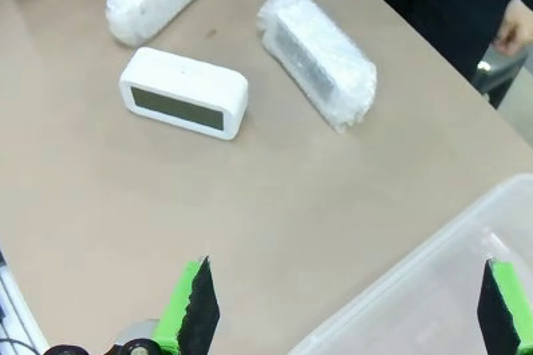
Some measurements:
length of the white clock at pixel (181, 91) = 139 millimeters
